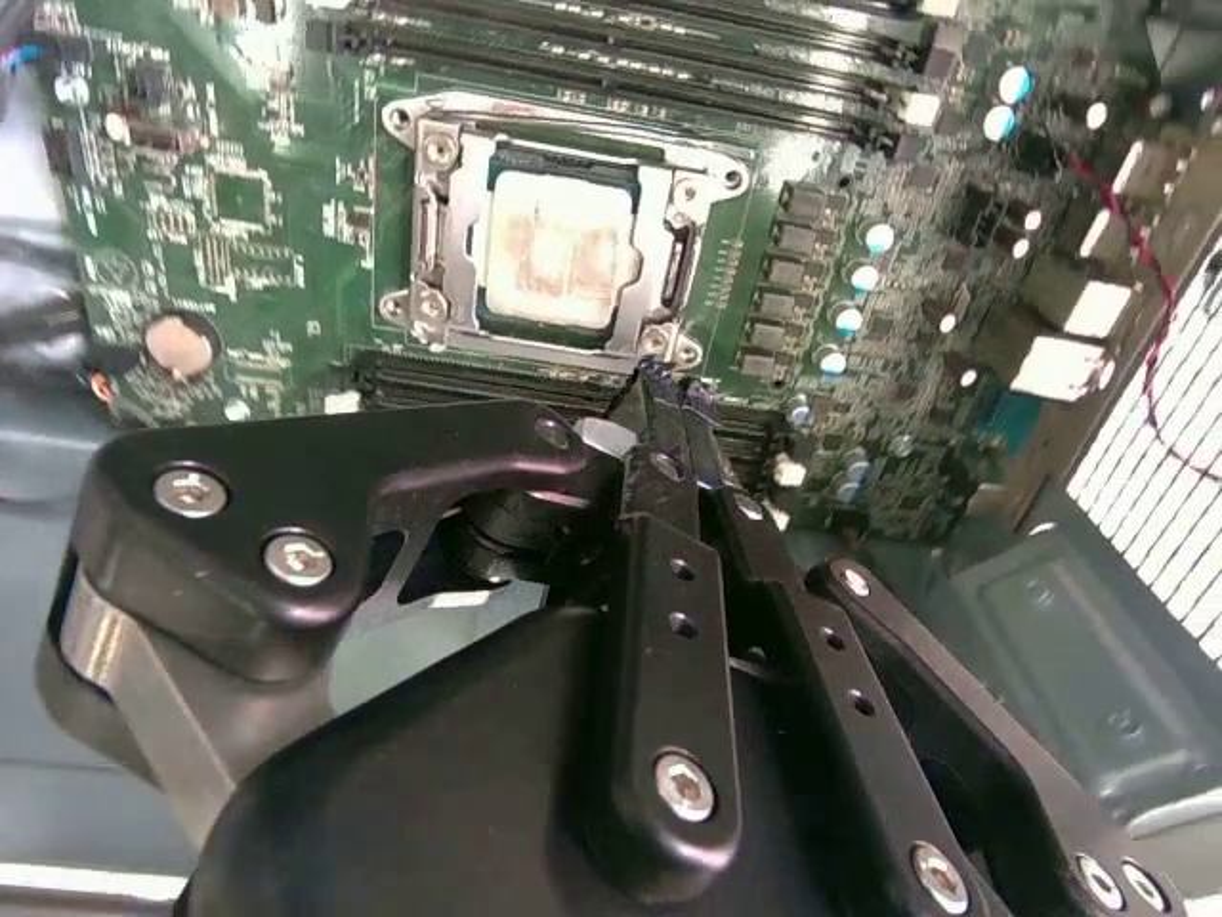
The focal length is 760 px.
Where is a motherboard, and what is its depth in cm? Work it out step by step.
Position in the image: (346, 205)
Edge pixels: (81, 269), (1095, 269)
Apparent span = 1095 - 81 = 1014 px
True span ≈ 29.8 cm
Depth = focal length × true span / apparent span = 760 × 29.8 / 1014 = 22.3 cm
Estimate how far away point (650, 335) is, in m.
0.23
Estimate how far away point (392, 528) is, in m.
0.09
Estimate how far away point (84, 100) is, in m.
0.20
